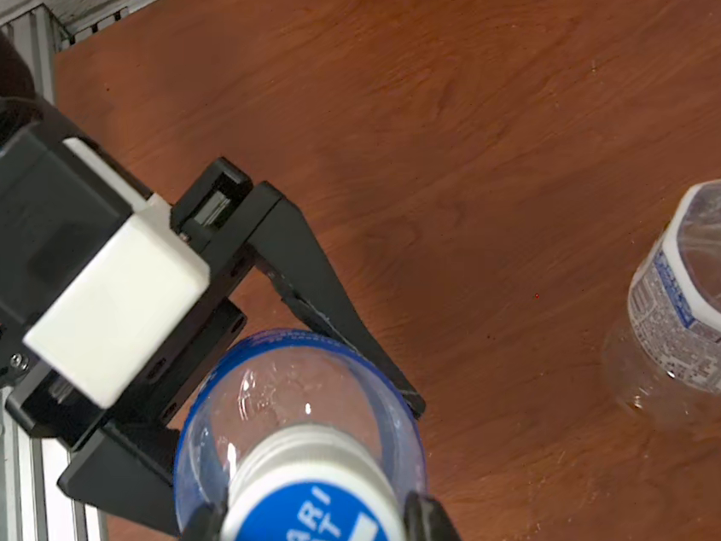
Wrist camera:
- Please verify whether the lens is less than 0.19 m from pixel column 358, row 406.
- yes
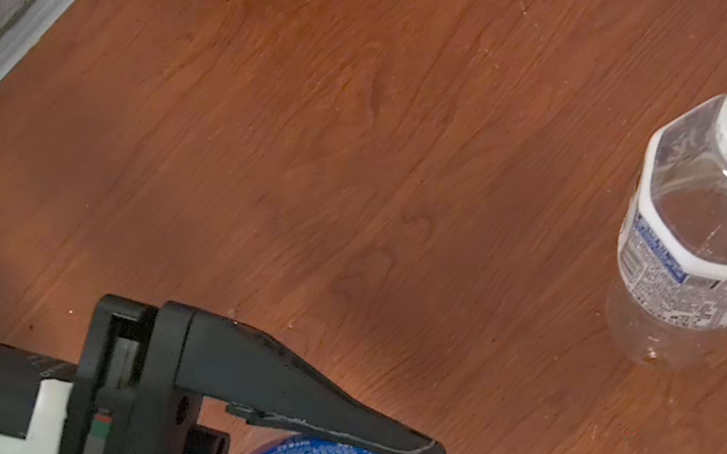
- Please verify whether the lens is less than 0.2 m from pixel column 722, row 437.
- no
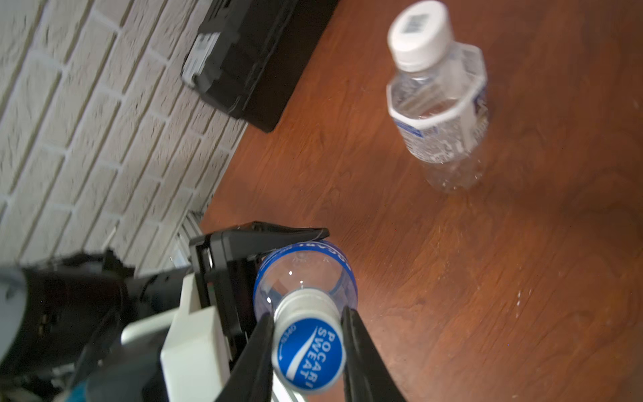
- Please verify whether the lens is less than 0.3 m from pixel column 278, row 201.
- no
